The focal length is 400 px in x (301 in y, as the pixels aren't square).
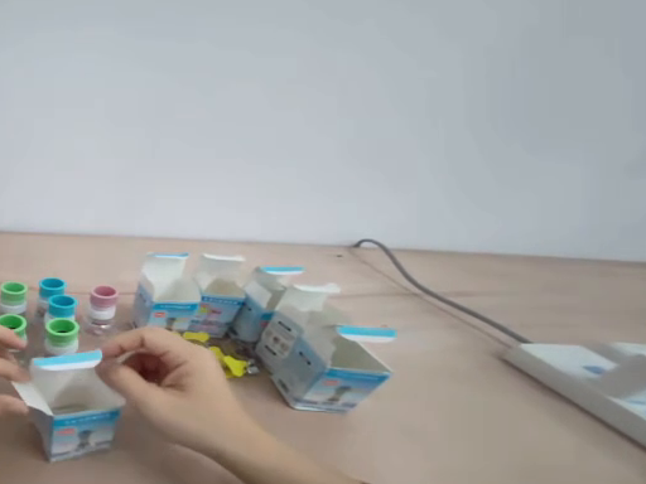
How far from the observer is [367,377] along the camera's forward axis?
1.231 feet

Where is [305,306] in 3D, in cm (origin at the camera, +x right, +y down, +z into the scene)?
(-0.8, 7.5, 42.6)

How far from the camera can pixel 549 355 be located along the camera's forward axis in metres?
0.597

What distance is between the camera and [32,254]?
458 mm

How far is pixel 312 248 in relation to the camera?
0.806 meters

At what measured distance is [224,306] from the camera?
423mm

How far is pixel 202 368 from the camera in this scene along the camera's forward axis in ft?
0.776

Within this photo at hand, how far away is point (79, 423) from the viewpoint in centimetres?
21.1

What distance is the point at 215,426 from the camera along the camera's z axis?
220 mm

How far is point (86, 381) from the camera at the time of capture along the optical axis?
260mm
